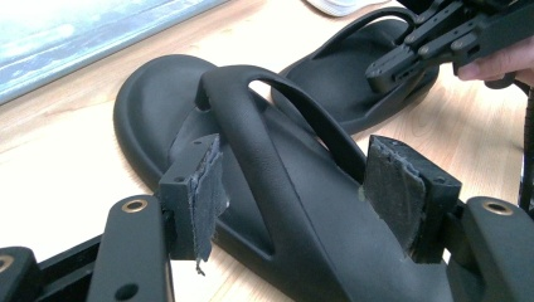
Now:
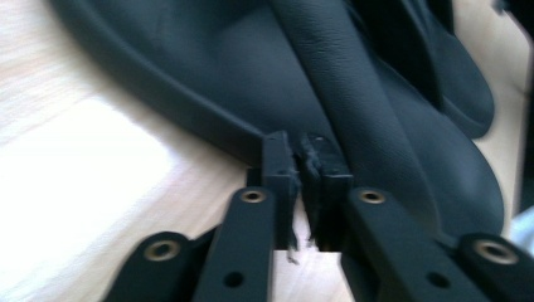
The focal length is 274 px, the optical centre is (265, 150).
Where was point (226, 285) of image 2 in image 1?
on the gripper
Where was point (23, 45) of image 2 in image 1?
[113, 176]
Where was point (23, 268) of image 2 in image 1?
out of view
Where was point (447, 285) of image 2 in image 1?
on the gripper
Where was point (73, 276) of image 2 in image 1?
out of view
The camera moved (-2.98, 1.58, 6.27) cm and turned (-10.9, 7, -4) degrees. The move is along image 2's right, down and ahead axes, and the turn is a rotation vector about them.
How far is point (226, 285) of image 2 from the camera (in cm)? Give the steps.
In image 1: it moves with the camera, so can't triangulate
Depth by eye ≈ 4.9 cm
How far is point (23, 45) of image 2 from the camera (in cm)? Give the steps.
In image 1: (113, 176)
Lens distortion: small
Without the rotation = (113, 176) rotated by (10.9, -7, 4) degrees = (65, 111)
Shift in y = 111 - 45 = 66 px
Pixels from centre = 111 - 150 = -39 px
Depth = (focal length * move down - pixels from centre * move ahead) / shift = (274 * 1.58 - (-39) * 6.27) / 66 = (432.92 - (-244.53)) / 66 = 677.45 / 66 = 10.3 cm
